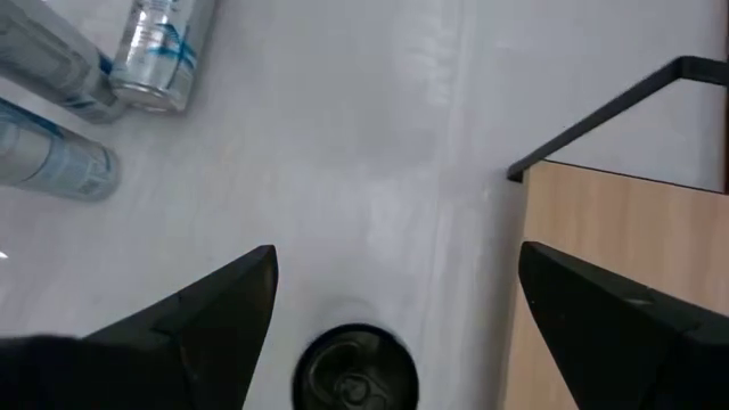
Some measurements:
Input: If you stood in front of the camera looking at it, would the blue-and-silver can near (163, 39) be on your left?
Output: no
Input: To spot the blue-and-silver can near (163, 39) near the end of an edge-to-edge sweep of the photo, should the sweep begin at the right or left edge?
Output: right
